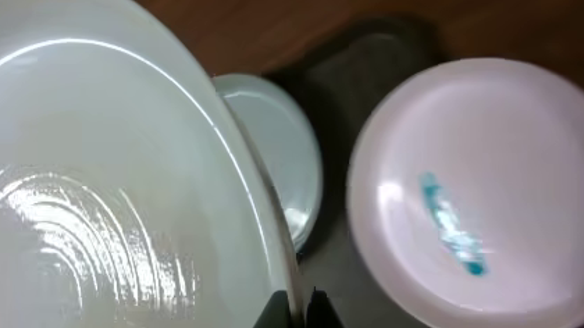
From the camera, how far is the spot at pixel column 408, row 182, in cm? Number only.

34.4

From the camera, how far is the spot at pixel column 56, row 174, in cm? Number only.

13.3

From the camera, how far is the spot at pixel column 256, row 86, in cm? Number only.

42.8

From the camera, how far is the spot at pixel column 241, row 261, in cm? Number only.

11.3

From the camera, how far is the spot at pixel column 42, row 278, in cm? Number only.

14.0

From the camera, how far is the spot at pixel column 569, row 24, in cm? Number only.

30.2

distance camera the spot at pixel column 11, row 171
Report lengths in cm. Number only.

13.9

